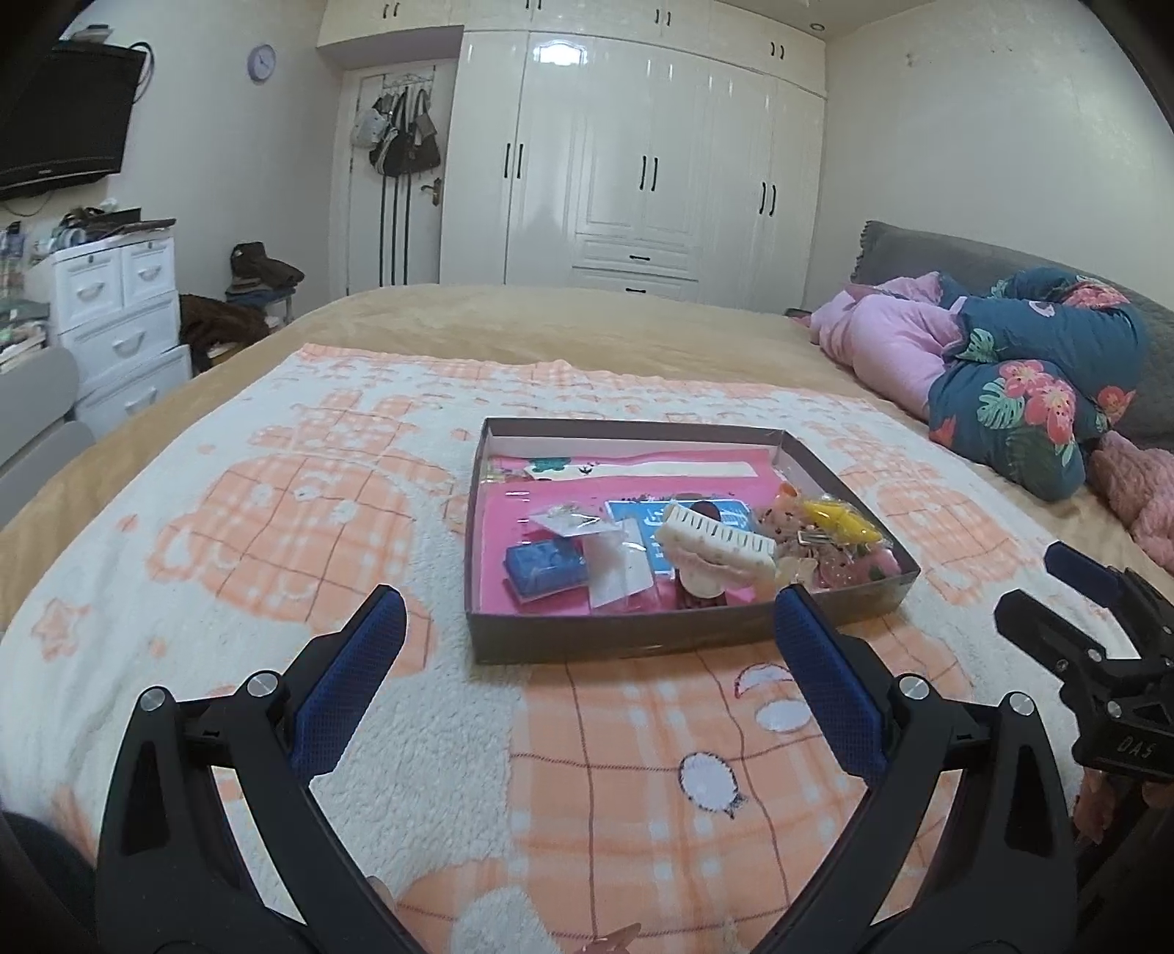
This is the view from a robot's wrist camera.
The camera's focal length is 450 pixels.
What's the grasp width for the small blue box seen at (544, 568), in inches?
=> 1.2 in
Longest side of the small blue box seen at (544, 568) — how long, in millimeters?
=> 45 mm
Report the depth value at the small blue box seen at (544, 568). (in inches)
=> 9.8 in
